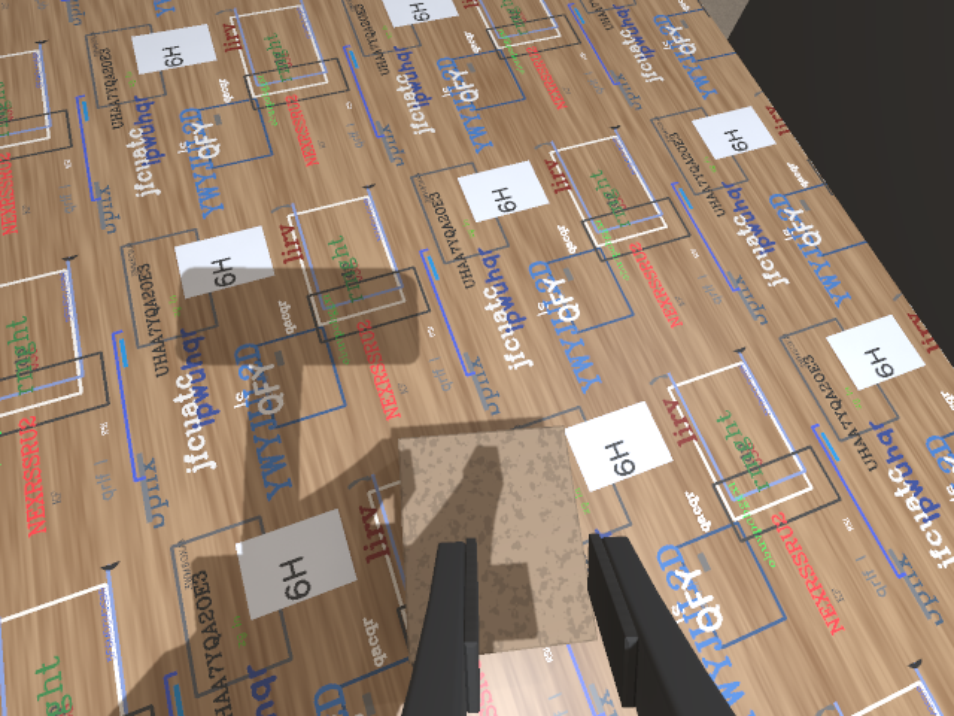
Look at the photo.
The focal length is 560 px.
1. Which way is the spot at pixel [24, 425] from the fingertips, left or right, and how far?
21.8 cm left
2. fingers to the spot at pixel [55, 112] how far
37.3 cm
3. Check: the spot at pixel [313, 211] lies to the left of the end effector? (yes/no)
Yes
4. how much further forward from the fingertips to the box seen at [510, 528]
9.4 cm
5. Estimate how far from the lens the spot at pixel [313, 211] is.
30.9 cm
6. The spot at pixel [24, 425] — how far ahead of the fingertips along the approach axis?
13.8 cm
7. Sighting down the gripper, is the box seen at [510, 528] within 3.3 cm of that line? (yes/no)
No
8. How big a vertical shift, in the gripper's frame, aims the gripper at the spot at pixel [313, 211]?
6.9 cm up
